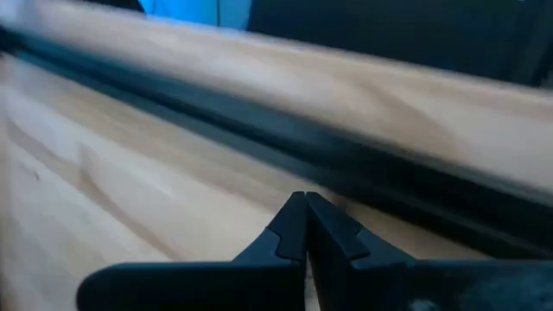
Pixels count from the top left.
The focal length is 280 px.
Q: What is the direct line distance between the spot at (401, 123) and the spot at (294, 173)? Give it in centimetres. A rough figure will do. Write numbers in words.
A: Five centimetres
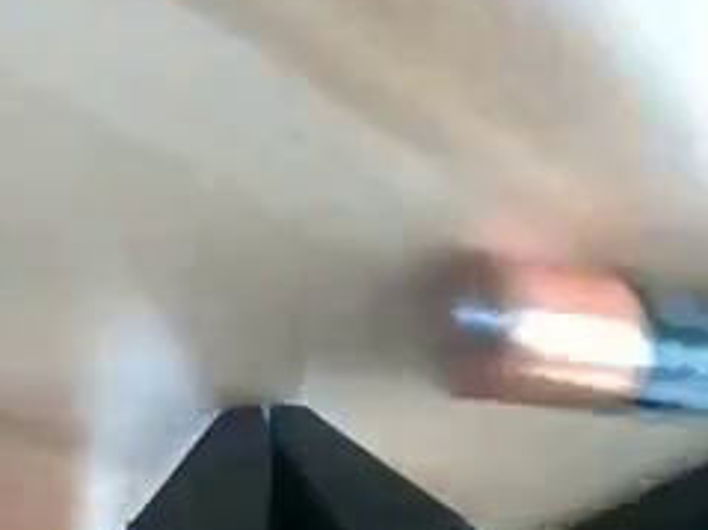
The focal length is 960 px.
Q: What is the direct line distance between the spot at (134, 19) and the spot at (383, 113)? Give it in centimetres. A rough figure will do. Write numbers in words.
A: Two centimetres
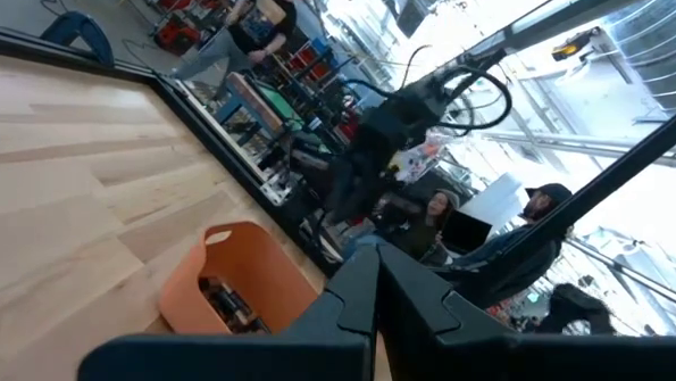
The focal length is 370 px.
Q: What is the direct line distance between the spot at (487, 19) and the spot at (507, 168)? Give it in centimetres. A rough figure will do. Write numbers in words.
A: One hundred seventy-one centimetres
